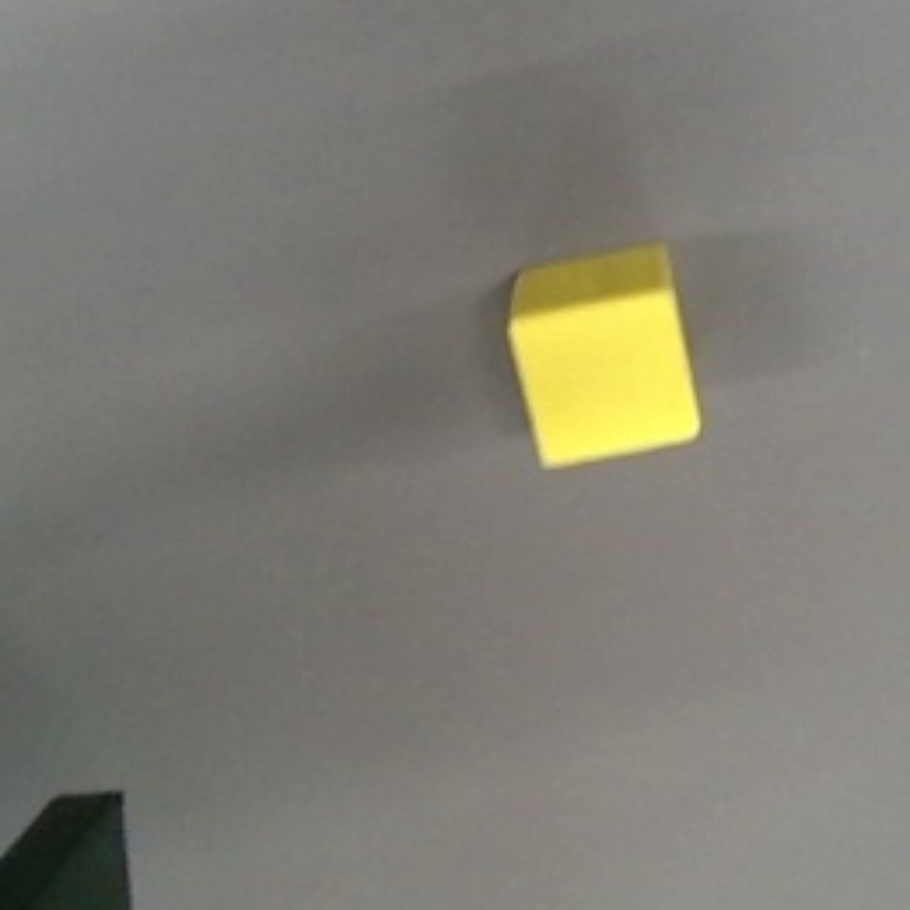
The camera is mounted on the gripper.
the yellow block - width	0.052 m
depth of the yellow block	0.406 m
